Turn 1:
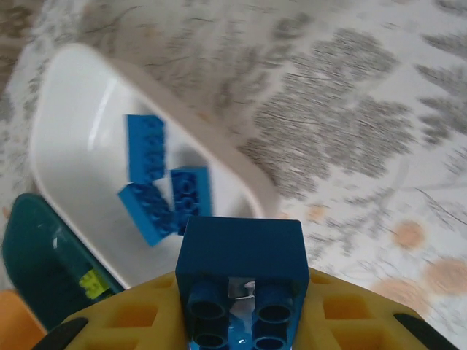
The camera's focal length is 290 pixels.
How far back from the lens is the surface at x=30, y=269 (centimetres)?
approx. 37.5 cm
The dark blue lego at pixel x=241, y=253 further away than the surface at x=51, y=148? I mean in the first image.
no
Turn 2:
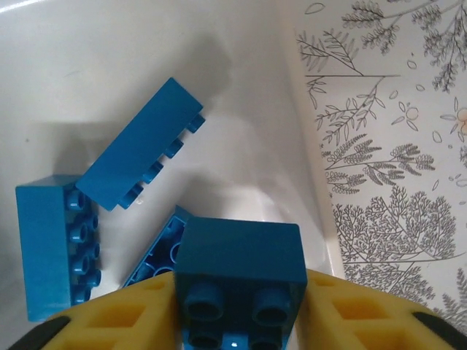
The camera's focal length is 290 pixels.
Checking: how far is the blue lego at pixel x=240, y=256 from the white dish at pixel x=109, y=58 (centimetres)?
approx. 12.7 cm
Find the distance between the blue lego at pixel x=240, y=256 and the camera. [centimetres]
approx. 7.2 cm
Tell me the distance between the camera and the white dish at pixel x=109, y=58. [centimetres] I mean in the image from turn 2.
approx. 14.6 cm
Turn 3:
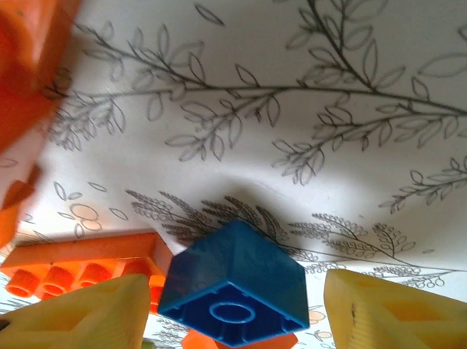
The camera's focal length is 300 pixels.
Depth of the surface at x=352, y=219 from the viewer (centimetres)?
approx. 8.4 cm
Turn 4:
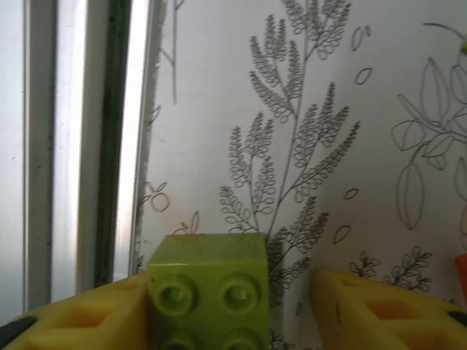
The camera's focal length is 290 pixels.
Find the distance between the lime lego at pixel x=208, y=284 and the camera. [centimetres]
approx. 7.4 cm
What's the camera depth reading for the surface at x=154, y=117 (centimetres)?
approx. 8.5 cm
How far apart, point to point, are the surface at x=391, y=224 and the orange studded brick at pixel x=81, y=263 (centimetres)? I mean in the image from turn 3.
approx. 10.0 cm
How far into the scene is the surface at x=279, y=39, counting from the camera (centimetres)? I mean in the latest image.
approx. 8.0 cm
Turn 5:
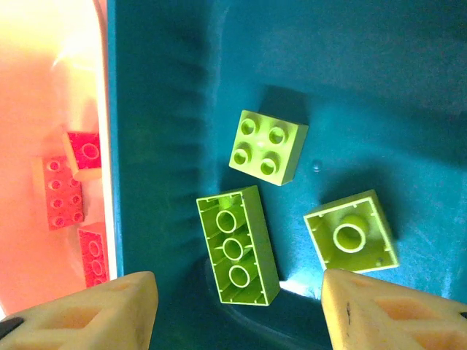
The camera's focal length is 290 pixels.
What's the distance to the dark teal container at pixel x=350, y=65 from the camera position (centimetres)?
approx. 13.7 cm
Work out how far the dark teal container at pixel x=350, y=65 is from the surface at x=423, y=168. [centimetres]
approx. 5.9 cm
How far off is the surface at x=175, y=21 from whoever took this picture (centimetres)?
approx. 14.9 cm
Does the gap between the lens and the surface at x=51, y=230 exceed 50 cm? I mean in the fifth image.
no
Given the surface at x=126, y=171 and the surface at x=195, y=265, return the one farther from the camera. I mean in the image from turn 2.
the surface at x=126, y=171
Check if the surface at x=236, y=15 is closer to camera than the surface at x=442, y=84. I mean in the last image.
no
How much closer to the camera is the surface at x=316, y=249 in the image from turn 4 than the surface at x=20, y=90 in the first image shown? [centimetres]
28.7 cm
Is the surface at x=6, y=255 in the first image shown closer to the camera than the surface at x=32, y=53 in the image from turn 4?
no
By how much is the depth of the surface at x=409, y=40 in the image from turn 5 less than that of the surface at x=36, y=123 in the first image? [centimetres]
14.6 cm
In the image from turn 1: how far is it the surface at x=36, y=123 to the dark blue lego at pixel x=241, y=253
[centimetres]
approx. 28.3 cm
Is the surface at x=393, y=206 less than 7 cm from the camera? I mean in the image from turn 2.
no
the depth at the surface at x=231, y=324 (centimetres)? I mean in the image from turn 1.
approx. 7.8 cm
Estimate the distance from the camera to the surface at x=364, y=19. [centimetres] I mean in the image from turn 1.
approx. 18.9 cm
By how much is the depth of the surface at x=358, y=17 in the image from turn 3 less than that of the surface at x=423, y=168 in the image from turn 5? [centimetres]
7.7 cm
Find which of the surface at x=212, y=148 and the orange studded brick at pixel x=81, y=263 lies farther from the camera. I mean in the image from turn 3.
the orange studded brick at pixel x=81, y=263
